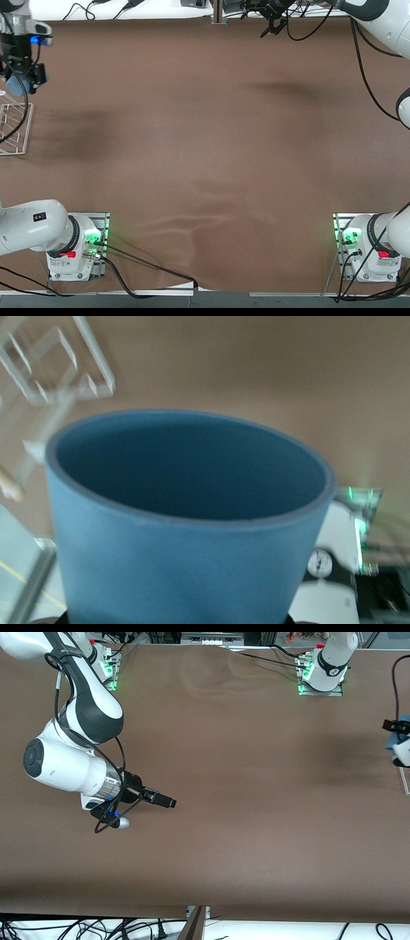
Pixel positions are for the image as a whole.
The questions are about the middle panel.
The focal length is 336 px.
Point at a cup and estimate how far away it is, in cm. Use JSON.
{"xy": [182, 541], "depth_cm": 6.7}
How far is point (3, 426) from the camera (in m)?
0.525
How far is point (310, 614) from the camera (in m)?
0.468
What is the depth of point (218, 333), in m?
0.370
